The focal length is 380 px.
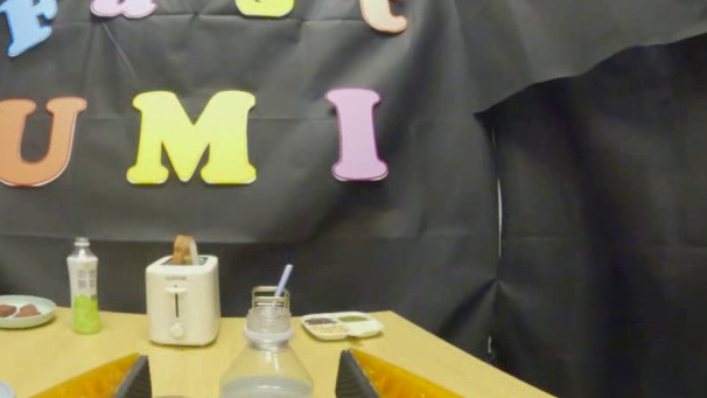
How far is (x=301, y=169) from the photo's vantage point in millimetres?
950

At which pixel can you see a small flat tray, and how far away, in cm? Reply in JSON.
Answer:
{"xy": [342, 325], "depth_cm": 73.5}

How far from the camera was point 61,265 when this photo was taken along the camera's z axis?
723mm

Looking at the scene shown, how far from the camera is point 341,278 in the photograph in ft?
3.142

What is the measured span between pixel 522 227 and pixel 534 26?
1.957 ft

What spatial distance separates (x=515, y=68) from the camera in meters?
0.881

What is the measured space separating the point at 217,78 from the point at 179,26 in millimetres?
240

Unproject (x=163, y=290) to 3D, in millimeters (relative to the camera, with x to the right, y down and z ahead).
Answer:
(-317, 182, 567)

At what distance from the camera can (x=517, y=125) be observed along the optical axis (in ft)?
3.099

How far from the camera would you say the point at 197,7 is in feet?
3.018

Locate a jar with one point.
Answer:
(271, 297)

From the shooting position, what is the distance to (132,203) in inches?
32.07

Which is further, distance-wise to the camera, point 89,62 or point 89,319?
point 89,62

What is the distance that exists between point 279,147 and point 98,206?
501 millimetres

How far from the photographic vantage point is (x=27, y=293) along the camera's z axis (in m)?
0.671

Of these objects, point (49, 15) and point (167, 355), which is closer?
point (167, 355)

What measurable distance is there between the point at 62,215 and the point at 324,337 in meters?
0.732

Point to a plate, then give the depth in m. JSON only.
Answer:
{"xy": [12, 312], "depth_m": 0.498}

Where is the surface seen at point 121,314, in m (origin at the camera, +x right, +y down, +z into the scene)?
(-0.520, 0.315, 0.712)
